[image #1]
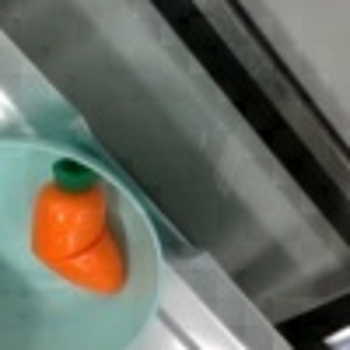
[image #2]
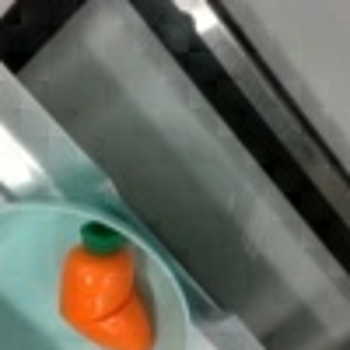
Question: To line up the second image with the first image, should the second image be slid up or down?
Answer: up

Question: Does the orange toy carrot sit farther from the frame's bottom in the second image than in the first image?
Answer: no

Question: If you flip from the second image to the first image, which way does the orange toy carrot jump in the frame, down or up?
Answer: up

